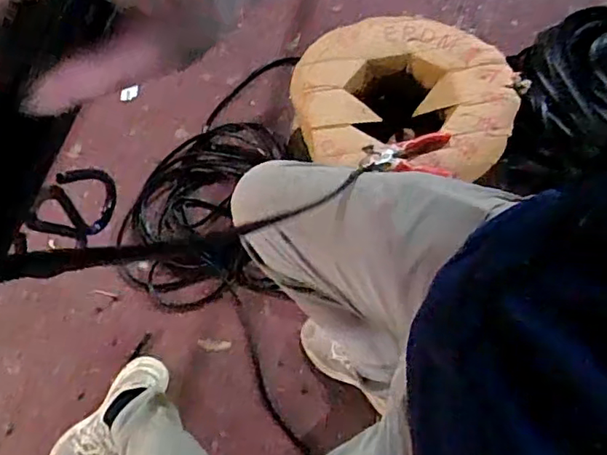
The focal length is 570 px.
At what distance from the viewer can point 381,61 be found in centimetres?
124.8

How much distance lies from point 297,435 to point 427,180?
2.119 feet

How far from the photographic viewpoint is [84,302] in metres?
1.200

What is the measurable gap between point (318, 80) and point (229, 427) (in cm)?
75.1

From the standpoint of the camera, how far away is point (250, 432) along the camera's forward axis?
1119 millimetres

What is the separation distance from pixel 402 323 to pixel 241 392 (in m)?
0.575

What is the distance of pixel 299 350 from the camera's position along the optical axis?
1170mm

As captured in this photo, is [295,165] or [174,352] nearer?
[295,165]

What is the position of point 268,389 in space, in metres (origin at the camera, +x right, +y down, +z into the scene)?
(-0.069, 0.326, 1.149)

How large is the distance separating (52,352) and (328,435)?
1.912 ft

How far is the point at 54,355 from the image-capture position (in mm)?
1165

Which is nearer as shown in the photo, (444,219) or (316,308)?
(444,219)

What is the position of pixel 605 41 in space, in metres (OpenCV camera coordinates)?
(0.676, -0.416, 1.277)

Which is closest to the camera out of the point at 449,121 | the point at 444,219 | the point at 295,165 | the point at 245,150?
the point at 444,219

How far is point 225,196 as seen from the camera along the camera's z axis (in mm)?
1339

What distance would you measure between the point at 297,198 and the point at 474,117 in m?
0.590

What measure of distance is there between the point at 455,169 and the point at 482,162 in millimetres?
53

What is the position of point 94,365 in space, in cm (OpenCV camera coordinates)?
(-42.1, 27.9, 115.0)

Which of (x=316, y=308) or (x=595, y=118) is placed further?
(x=595, y=118)

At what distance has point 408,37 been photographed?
1.270 meters

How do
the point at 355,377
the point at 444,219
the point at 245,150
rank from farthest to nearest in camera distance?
the point at 245,150 > the point at 355,377 > the point at 444,219

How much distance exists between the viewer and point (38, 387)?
115.0 cm

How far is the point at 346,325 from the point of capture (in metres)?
0.858
